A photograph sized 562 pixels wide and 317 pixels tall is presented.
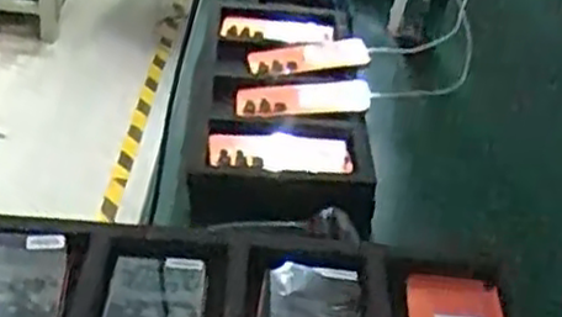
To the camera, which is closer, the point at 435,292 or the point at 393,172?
the point at 435,292

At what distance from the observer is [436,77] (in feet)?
4.06

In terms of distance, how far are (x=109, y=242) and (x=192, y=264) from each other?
0.248ft

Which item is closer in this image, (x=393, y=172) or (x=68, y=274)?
(x=68, y=274)

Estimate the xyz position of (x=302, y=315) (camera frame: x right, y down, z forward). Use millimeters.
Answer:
(17, 126, 682)

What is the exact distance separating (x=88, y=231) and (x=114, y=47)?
6.956 ft

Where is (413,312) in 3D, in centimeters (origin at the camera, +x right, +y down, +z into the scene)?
(10.7, 12.5, 68.9)

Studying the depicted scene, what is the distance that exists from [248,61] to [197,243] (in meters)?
0.57

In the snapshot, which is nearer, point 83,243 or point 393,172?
point 83,243

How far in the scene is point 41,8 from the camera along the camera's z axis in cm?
273.3

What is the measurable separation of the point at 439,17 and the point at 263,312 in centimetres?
84.6

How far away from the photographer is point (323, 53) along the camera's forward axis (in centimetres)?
122.9

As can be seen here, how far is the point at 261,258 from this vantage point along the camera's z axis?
72.4 centimetres

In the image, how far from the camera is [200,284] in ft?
2.31

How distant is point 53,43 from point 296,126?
6.119 feet

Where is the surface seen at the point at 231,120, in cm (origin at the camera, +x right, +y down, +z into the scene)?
(-6.5, -4.9, 111.6)

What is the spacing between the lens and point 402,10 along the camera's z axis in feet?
4.75

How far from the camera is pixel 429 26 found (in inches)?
56.45

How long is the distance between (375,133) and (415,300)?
51.8 centimetres

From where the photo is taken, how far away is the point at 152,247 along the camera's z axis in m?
0.73

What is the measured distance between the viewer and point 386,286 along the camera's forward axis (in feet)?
2.34
